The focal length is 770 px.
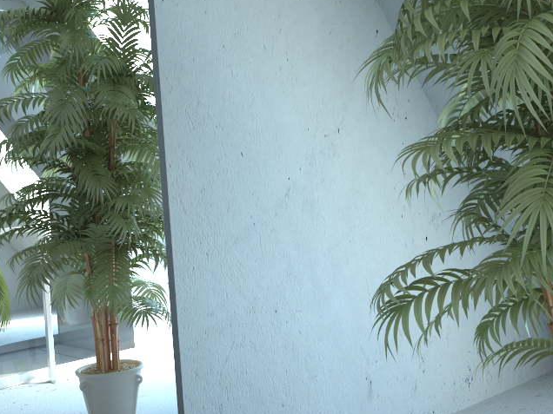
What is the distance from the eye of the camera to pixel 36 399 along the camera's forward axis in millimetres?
1971

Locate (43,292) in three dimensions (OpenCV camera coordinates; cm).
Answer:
(-60, 22, 199)

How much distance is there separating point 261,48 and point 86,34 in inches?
24.4

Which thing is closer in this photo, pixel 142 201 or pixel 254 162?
pixel 142 201

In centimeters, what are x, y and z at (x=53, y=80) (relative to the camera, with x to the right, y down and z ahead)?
(-59, -33, 203)

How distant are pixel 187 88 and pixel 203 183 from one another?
0.29m

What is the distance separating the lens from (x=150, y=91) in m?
2.23

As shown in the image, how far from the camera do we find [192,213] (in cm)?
230

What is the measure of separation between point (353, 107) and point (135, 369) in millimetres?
1229

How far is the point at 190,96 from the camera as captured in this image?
2.30 metres

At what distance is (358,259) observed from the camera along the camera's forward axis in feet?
9.13

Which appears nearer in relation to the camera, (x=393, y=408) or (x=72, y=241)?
(x=72, y=241)

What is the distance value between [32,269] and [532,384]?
7.90 ft

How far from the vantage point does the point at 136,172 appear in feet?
7.18

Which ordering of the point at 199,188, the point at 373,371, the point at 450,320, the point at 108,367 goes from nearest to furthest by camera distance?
1. the point at 108,367
2. the point at 199,188
3. the point at 373,371
4. the point at 450,320

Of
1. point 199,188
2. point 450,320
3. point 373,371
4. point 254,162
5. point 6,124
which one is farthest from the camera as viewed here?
point 450,320

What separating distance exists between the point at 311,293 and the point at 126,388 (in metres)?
0.74

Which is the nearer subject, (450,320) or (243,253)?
(243,253)

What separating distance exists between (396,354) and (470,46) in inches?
64.9

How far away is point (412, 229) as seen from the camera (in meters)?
3.00

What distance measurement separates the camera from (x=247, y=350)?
2.42m

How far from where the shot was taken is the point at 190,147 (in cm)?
230

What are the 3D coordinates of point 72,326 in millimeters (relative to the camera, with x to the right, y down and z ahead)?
(-536, 315, 2045)
